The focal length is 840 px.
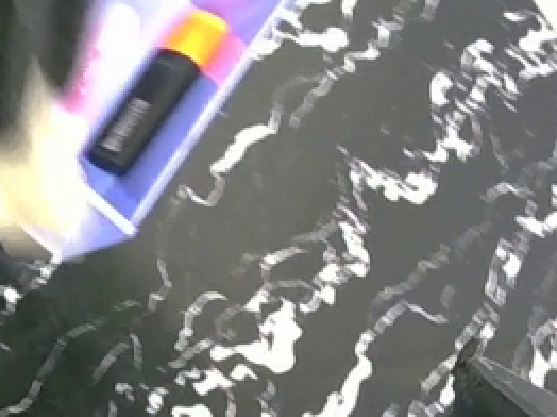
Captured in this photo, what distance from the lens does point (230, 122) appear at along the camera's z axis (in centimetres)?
47.1

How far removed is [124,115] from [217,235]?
0.082 m

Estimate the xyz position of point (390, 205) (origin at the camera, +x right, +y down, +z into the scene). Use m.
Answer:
(0.068, -0.001, 0.523)

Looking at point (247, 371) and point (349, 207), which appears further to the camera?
point (349, 207)

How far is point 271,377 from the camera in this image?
44.8cm

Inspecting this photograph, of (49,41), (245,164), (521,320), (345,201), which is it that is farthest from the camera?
(521,320)

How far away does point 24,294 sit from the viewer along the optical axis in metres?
0.383

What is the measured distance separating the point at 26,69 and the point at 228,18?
341 mm

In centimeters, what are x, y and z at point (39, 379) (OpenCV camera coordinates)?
(-11.2, 8.0, 37.8)

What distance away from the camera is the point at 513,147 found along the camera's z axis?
1.961 ft

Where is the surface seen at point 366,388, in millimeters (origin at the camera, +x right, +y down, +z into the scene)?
(51, 104, 482)

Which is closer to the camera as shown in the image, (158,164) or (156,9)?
(158,164)

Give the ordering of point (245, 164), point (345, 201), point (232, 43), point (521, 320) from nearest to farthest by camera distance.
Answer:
1. point (232, 43)
2. point (245, 164)
3. point (345, 201)
4. point (521, 320)

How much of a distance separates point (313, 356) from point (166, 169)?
160mm

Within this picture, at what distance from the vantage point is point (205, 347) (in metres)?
0.430

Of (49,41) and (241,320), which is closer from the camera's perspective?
(49,41)

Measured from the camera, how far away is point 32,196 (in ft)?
0.510

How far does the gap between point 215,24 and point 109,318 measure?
16.4cm

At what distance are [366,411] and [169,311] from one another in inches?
5.37

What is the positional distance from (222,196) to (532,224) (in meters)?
0.247

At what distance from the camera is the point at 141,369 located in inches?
16.03

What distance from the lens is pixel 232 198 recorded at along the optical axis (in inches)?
18.11

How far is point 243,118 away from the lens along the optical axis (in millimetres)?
476
